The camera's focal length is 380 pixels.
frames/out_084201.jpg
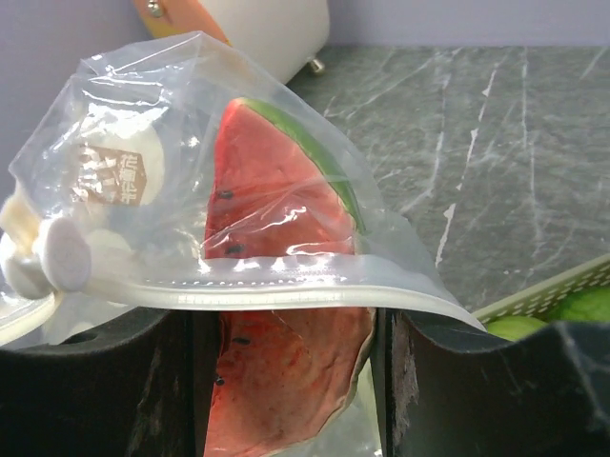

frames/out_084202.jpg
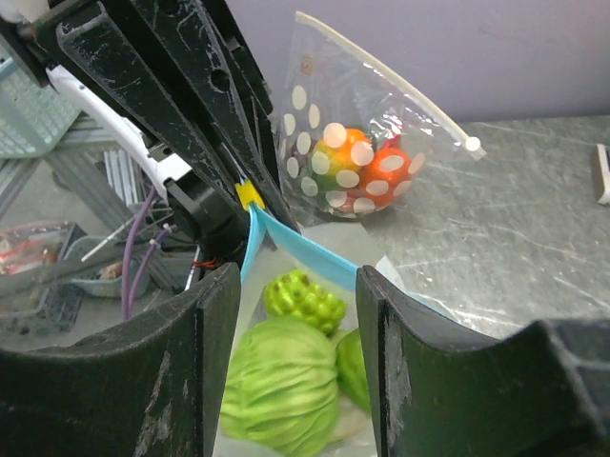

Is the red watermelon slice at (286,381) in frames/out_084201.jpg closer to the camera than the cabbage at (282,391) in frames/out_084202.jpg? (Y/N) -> Y.
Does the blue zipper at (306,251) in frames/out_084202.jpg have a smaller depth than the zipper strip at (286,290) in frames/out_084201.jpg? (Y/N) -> N.
